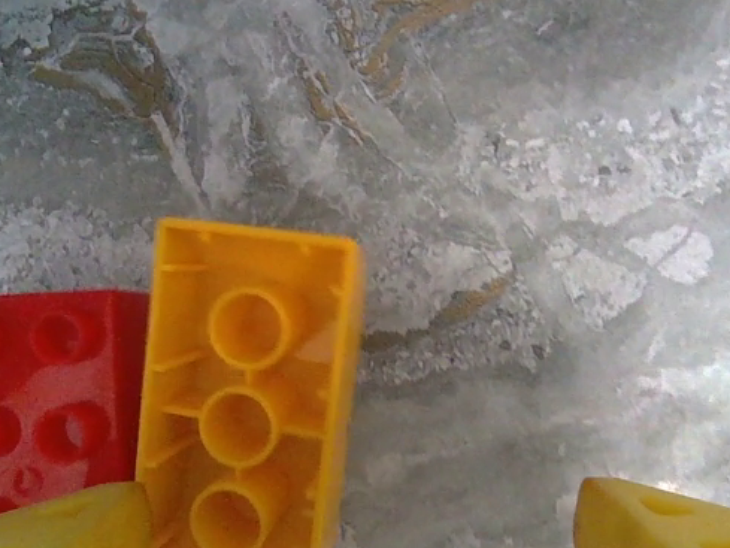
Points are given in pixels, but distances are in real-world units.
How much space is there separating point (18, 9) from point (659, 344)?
148 millimetres

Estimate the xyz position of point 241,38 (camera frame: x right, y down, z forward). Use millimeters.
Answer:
(-26, -49, 121)

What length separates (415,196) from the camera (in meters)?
0.12

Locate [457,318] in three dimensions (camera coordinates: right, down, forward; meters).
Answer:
(0.018, 0.009, 0.117)

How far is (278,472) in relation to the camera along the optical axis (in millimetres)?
99

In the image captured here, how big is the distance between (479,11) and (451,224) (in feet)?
0.15

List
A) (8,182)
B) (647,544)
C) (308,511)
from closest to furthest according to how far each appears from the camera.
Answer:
(647,544), (308,511), (8,182)

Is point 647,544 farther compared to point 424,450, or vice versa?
point 424,450

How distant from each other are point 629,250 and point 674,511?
0.186 ft

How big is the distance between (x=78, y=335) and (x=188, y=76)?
0.06 meters

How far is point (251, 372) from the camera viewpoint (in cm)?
9.6

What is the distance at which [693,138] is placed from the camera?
121mm

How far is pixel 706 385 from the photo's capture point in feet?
0.38

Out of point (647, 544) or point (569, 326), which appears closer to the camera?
point (647, 544)

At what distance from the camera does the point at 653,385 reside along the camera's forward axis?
11.7cm

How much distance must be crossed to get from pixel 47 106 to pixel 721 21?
14.0 centimetres

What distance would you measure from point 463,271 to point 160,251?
0.190 ft

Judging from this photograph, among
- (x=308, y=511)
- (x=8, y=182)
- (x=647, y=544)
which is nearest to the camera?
(x=647, y=544)

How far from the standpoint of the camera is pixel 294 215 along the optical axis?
119mm

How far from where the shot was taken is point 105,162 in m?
0.12

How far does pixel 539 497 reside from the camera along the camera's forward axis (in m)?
0.12

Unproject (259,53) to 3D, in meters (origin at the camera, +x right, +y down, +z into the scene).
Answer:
(-0.022, -0.045, 0.121)
